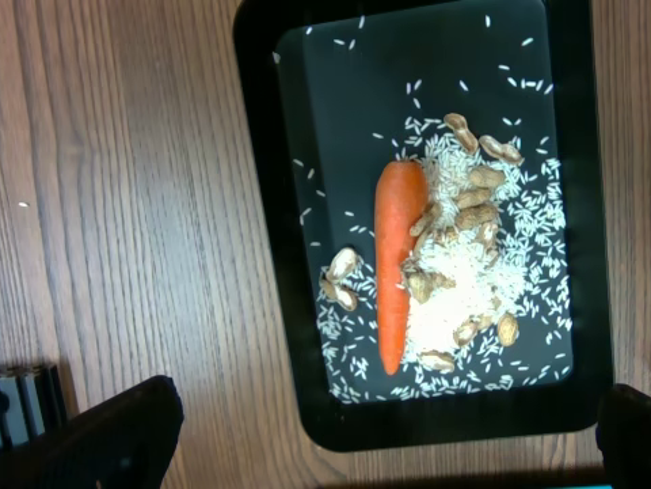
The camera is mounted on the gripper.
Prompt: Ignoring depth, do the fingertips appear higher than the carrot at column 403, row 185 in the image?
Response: No.

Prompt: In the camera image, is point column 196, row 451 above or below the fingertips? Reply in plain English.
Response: Point column 196, row 451 appears below the fingertips in the camera image.

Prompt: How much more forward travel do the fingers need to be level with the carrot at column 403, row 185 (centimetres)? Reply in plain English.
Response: The along-axis distance from the fingertips to the carrot at column 403, row 185 works out to 17.4 cm.

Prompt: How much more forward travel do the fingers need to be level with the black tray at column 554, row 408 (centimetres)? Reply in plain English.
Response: The along-axis distance from the fingertips to the black tray at column 554, row 408 works out to 14.7 cm.

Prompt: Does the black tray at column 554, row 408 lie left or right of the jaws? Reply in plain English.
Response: Relative to the end effector, the black tray at column 554, row 408 falls on the right.

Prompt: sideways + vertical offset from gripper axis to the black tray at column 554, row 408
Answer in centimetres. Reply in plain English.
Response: In the end effector's frame, pointing the fingers straight at the black tray at column 554, row 408 calls for a shift of 11.0 cm right and 15.5 cm down.

